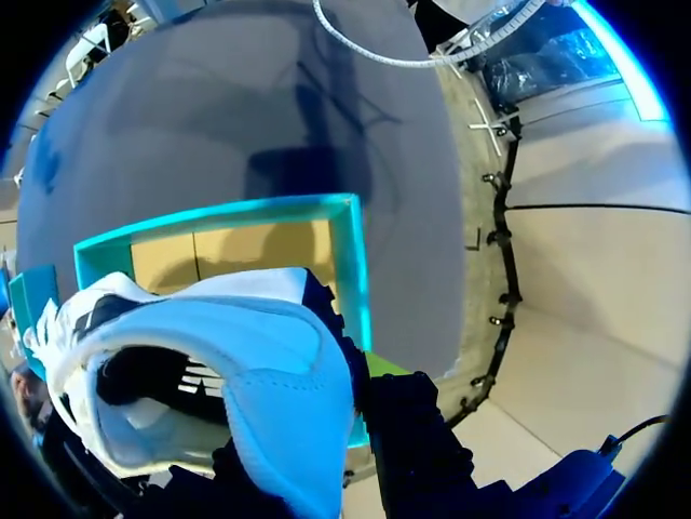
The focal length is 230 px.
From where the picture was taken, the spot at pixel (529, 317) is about one hundred seventeen centimetres away.
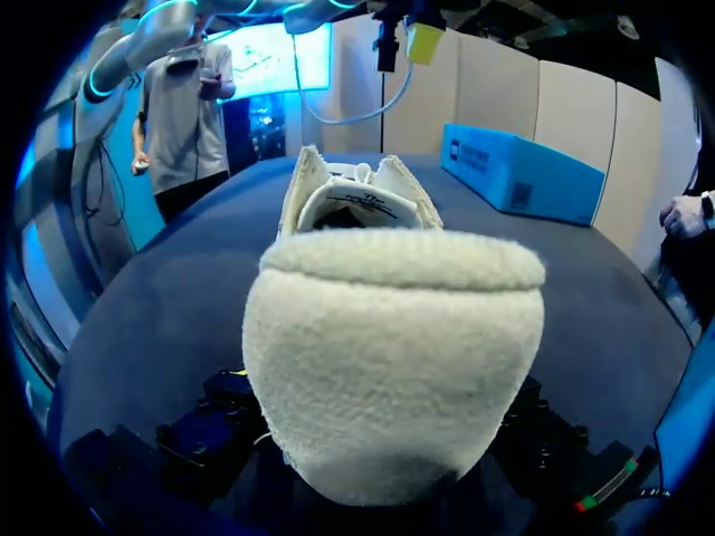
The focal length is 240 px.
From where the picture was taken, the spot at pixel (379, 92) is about one hundred thirty-four centimetres away.
